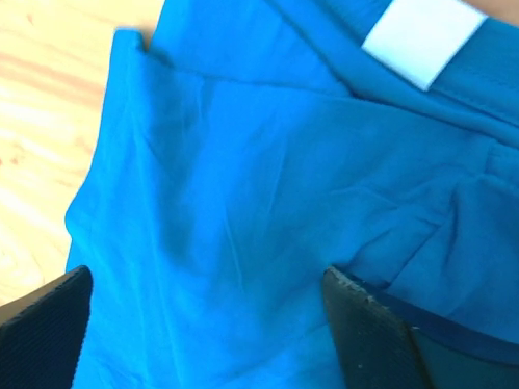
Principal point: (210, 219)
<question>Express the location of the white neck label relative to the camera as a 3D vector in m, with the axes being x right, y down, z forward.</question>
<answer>(0.066, -0.059, 0.121)</answer>
